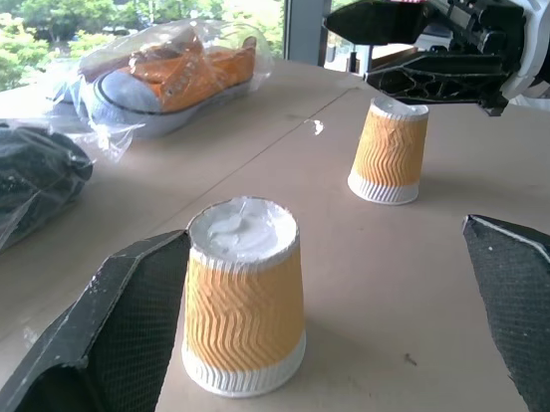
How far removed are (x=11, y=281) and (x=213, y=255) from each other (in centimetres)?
18.3

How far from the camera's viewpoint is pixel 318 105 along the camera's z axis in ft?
1.99

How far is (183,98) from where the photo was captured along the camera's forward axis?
0.47m

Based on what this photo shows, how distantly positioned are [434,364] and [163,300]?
19.6cm

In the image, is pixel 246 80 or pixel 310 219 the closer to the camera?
pixel 310 219

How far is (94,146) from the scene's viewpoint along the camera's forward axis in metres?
0.38

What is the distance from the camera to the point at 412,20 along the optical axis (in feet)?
0.99

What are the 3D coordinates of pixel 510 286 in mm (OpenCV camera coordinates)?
(48, 16, 77)

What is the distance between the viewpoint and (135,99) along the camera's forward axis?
1.435 ft

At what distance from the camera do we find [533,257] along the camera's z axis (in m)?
0.07

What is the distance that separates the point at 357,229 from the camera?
0.34 m

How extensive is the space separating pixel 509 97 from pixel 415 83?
0.230ft

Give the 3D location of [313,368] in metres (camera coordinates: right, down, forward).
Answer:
(0.022, 0.092, 0.219)

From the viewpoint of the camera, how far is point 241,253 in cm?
17.7

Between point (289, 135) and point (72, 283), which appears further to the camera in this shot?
point (289, 135)

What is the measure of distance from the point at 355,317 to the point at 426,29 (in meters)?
0.25

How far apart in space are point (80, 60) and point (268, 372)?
1.346 ft

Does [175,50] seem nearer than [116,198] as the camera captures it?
No

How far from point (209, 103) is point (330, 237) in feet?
0.90

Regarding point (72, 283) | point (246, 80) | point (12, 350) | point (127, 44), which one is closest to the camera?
point (12, 350)

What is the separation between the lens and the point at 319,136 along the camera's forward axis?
504mm

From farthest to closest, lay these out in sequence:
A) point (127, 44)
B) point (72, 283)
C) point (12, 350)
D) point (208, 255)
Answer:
point (127, 44) > point (72, 283) > point (12, 350) > point (208, 255)

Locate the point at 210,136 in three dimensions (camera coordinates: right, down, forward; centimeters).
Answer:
(-7.8, -8.5, 49.2)
